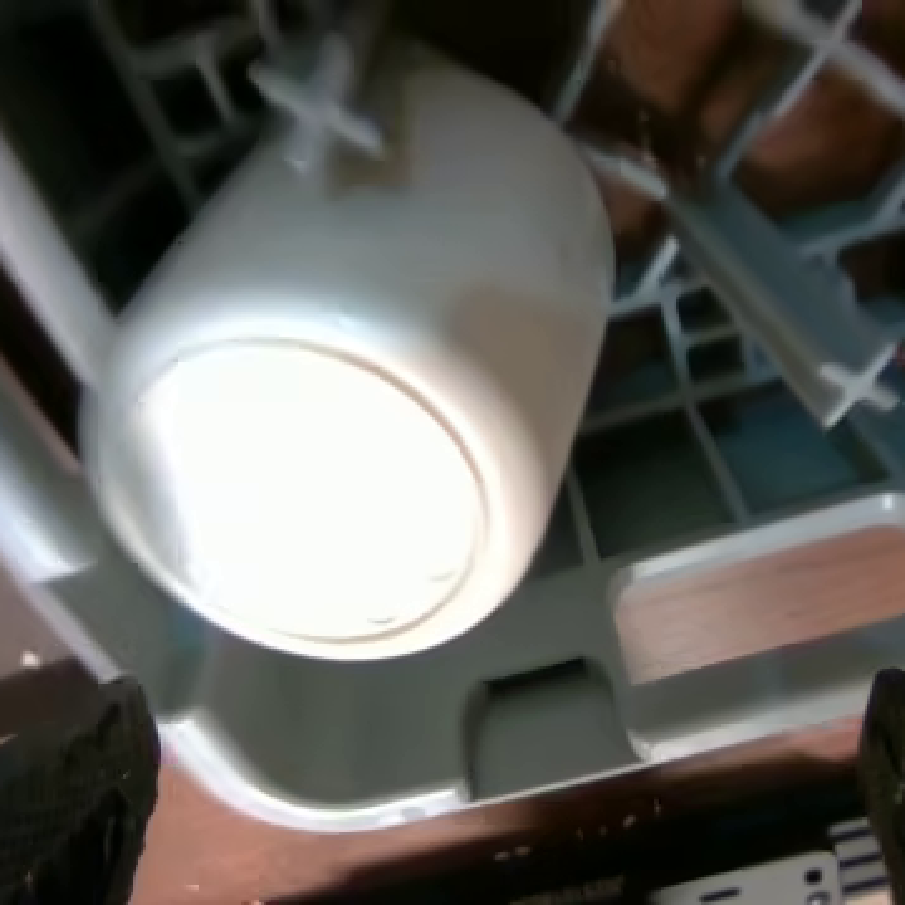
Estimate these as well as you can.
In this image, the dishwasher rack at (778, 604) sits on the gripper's right.
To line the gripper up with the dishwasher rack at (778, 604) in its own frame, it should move 9.0 cm to the right and 8.1 cm down.
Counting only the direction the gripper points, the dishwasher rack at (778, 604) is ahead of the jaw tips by 14.3 cm.
